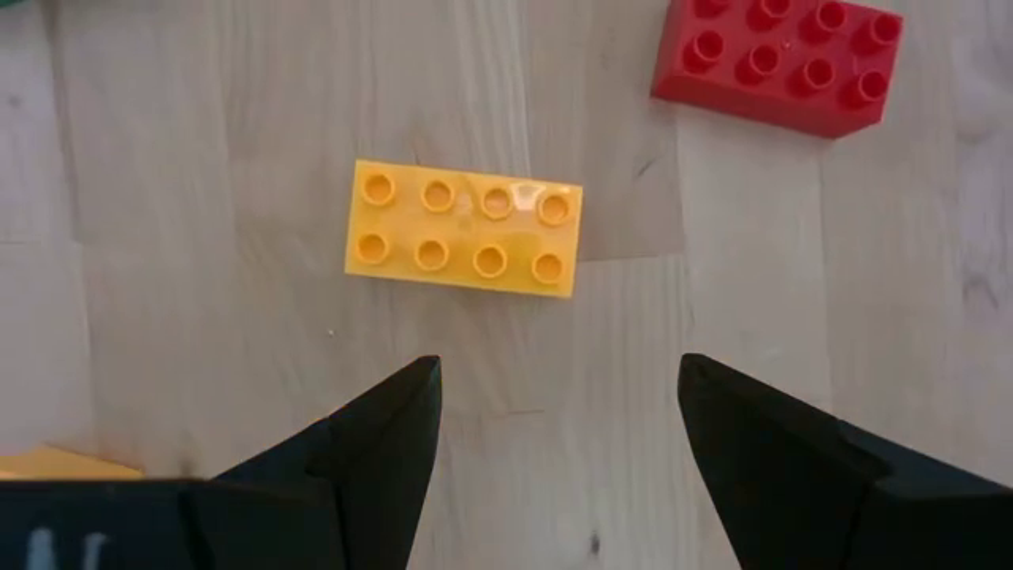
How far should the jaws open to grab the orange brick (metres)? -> 0.030
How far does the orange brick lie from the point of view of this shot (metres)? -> 0.137
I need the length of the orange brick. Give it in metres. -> 0.062
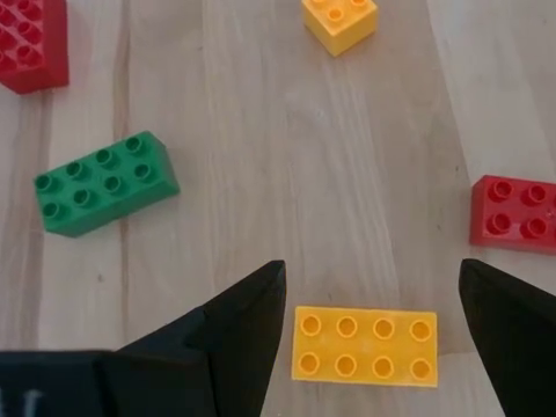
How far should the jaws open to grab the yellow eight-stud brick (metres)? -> 0.031
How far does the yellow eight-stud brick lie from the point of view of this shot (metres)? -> 0.162
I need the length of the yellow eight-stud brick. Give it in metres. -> 0.063
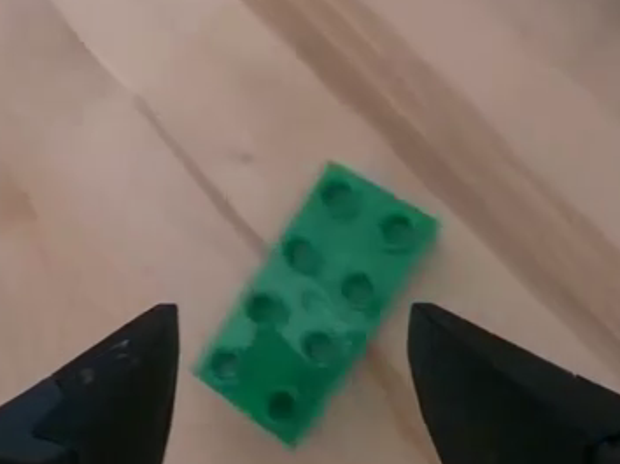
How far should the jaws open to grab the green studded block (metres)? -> 0.030
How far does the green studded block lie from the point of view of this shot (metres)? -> 0.132
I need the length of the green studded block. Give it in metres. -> 0.062
